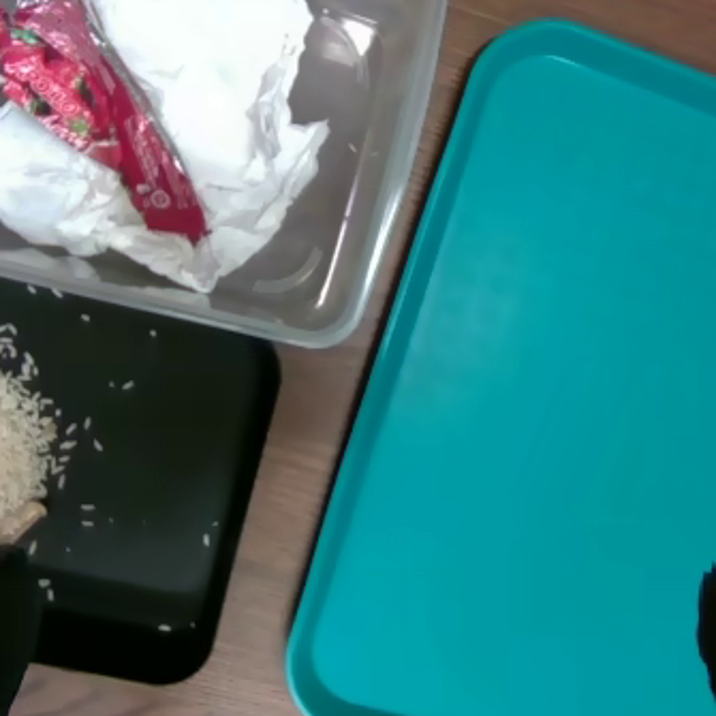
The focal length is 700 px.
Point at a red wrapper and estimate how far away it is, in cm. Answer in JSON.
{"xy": [82, 101], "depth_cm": 33.1}
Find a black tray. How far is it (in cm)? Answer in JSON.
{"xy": [167, 486], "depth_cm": 37.4}
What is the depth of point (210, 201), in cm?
34.0
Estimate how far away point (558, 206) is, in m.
0.39
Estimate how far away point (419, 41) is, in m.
0.28
